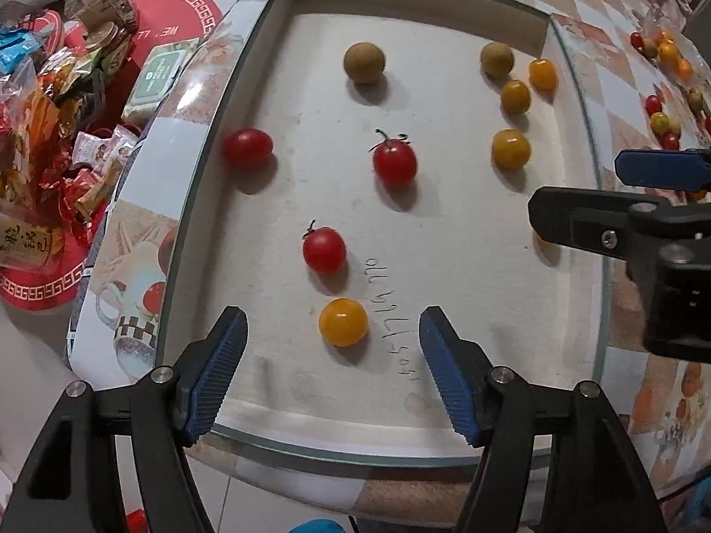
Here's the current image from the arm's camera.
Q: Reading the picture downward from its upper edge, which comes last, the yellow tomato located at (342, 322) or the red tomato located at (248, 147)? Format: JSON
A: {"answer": "the yellow tomato"}
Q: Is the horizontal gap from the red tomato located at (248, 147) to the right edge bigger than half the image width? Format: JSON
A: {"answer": "yes"}
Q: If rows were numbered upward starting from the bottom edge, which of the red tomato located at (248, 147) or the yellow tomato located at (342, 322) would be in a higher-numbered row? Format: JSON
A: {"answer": "the red tomato"}
